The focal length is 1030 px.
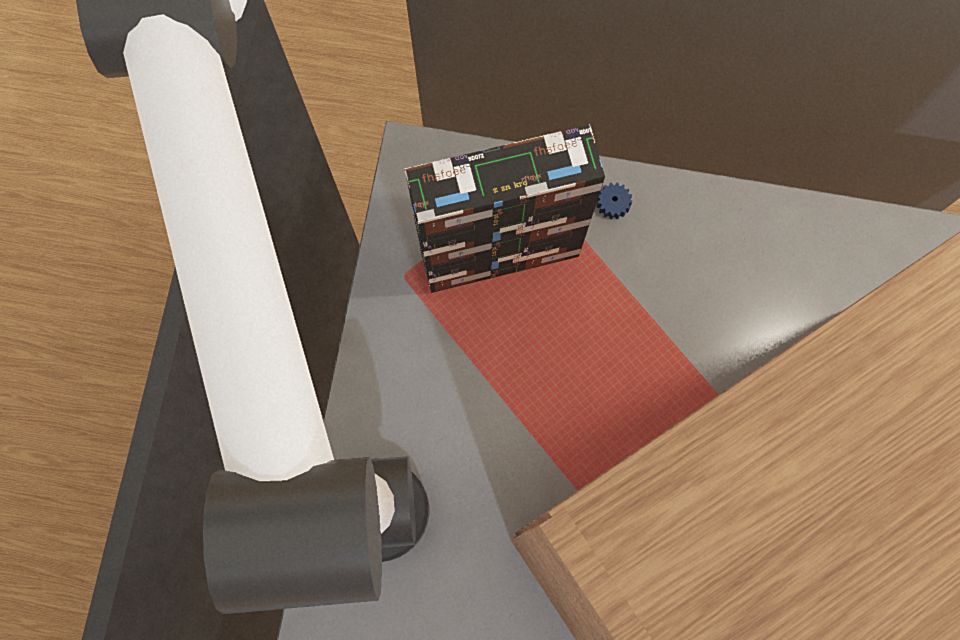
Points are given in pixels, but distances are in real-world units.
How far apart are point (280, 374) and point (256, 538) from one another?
0.347 feet

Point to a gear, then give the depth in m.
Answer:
(616, 196), 1.271 m

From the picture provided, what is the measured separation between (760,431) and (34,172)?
1.810 m

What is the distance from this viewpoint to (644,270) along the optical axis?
1267mm

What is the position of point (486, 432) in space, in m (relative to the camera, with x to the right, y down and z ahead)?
(0.008, 0.133, 1.223)

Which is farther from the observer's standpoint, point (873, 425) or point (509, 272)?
point (509, 272)

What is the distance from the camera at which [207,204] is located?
2.263ft

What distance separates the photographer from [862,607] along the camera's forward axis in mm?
594

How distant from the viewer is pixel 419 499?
117.1cm

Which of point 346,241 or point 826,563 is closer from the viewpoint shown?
point 826,563

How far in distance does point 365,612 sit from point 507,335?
36.2cm

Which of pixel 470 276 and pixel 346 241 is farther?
pixel 346 241

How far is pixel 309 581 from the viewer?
607 millimetres

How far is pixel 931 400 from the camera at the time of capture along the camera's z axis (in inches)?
24.42

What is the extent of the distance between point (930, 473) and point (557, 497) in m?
0.632

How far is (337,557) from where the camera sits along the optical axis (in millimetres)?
604

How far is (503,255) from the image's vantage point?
1.179m

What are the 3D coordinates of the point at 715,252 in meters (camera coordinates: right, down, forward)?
(0.290, -0.083, 1.272)
